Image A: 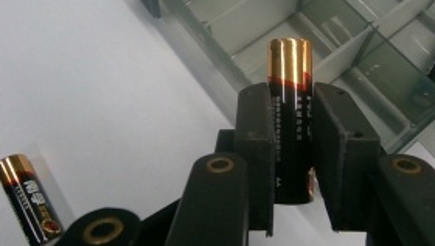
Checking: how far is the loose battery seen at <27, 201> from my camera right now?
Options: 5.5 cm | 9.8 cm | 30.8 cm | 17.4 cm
17.4 cm
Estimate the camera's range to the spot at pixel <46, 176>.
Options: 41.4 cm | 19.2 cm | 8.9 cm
19.2 cm
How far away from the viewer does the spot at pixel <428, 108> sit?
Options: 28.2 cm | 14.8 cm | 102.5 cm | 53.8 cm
14.8 cm
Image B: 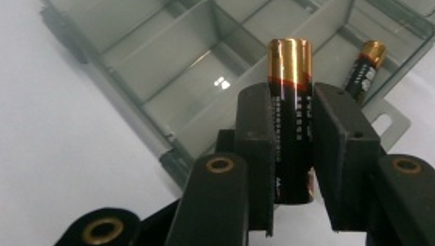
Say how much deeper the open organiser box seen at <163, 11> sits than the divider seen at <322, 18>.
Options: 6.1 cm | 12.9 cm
6.1 cm
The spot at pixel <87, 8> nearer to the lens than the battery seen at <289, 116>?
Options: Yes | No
No
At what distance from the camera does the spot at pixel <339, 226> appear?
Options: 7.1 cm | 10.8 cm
7.1 cm
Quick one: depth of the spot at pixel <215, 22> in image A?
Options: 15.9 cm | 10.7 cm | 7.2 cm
15.9 cm
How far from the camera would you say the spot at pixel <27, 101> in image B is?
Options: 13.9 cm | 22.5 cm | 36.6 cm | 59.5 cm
22.5 cm
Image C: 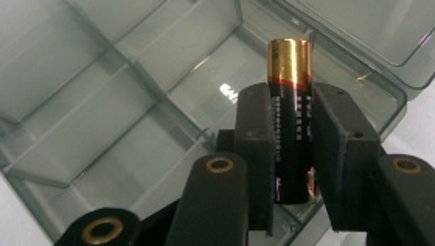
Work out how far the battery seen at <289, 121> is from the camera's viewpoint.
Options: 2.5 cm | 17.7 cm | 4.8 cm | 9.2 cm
9.2 cm
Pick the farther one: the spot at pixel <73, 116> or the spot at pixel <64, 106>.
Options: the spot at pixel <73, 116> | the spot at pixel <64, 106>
the spot at pixel <64, 106>
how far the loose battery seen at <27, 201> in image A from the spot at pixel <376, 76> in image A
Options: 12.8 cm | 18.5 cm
18.5 cm
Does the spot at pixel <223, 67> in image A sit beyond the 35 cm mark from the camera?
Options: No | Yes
No
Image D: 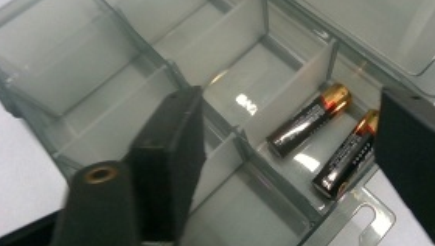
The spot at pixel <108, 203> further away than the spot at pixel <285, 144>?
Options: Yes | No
No
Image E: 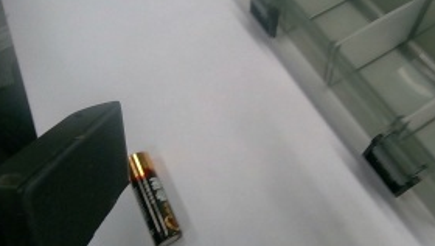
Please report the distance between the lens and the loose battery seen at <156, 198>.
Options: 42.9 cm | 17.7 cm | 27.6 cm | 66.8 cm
17.7 cm
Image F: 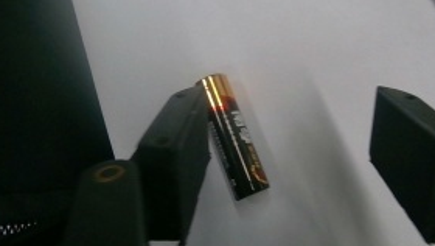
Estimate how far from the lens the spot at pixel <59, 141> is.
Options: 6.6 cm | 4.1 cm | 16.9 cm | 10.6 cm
16.9 cm
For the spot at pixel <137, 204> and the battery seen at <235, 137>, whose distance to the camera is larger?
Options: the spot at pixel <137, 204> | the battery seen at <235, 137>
the battery seen at <235, 137>
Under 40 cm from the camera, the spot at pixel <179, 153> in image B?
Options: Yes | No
Yes
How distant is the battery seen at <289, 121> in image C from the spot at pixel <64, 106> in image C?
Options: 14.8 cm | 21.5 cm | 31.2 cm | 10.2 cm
14.8 cm
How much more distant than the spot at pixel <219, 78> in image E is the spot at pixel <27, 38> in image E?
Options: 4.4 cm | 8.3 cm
4.4 cm
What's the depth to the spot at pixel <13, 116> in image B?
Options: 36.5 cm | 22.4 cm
22.4 cm
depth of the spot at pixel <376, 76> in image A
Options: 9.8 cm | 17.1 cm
17.1 cm
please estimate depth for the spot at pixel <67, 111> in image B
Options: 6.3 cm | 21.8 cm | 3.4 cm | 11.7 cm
21.8 cm
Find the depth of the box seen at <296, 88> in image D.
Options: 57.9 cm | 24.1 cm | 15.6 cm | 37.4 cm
15.6 cm
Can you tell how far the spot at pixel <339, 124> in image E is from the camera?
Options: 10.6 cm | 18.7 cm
18.7 cm
